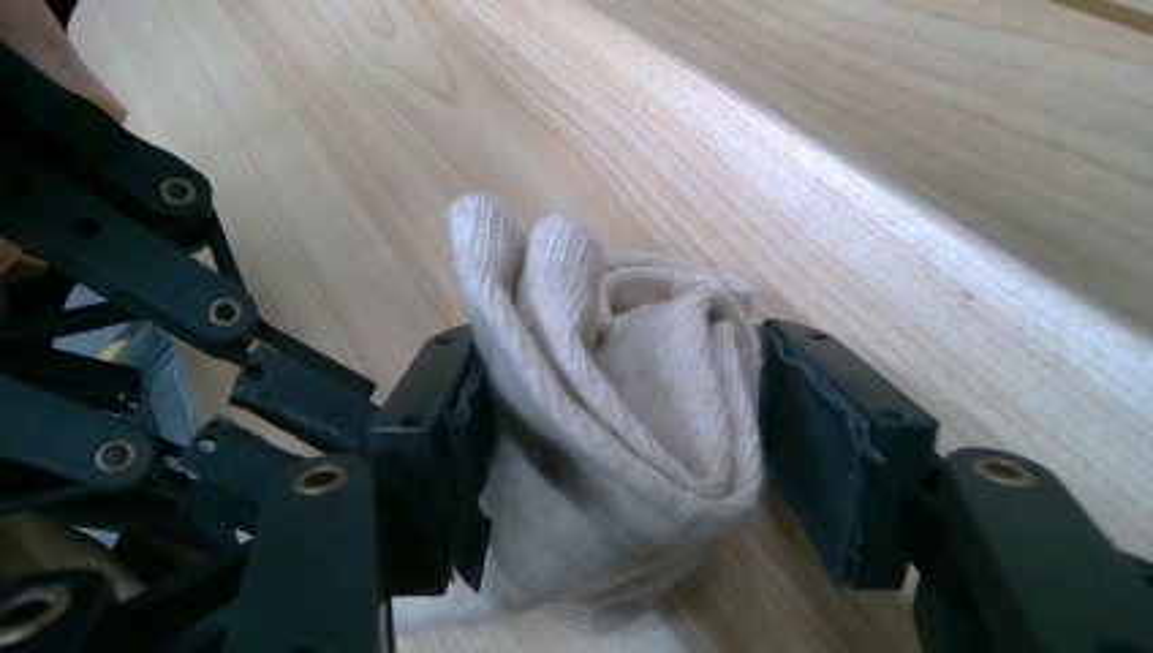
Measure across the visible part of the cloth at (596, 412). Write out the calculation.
Actual size: about 5.9 cm
Edges: (568, 617), (619, 253)
Size in pixels = sqrt((619 - 568)^2 + (617 - 253)^2) = 368 px
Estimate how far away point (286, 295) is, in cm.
17.9
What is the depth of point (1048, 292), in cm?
9.5
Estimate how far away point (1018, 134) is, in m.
0.105
